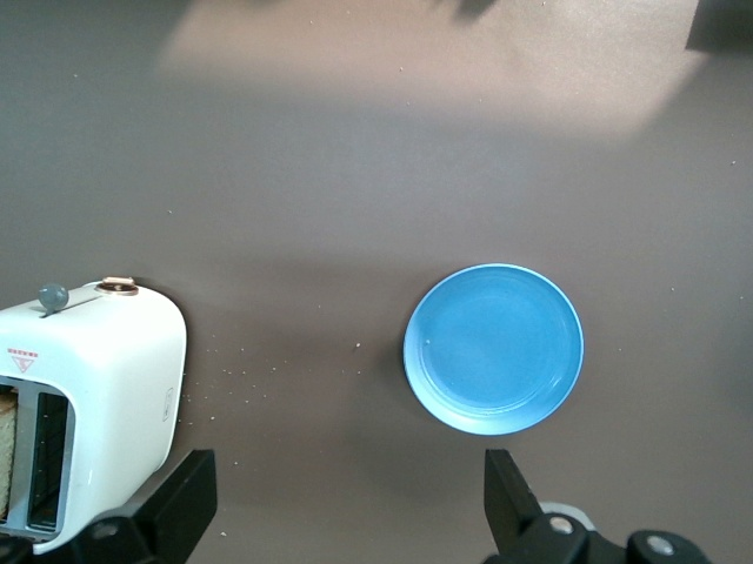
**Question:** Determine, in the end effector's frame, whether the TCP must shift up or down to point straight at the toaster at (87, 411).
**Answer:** down

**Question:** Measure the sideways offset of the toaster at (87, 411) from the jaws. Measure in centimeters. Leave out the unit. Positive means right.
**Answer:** -23.3

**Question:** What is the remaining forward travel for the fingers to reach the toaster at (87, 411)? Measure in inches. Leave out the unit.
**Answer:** 8.1

